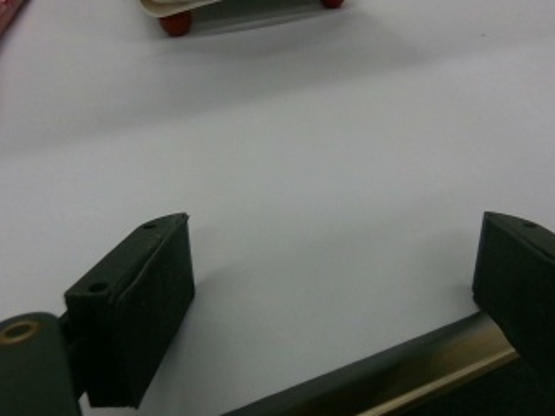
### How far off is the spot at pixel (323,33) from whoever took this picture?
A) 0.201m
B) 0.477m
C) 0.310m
A

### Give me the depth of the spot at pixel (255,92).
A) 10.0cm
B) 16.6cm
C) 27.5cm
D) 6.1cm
B

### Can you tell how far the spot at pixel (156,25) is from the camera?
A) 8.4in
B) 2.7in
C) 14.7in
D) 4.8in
A

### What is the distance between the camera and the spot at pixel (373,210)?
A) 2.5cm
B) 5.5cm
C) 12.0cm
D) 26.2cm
C

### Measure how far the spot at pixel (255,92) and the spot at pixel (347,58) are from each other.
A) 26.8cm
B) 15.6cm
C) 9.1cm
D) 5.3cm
D

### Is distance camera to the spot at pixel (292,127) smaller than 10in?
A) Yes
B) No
A

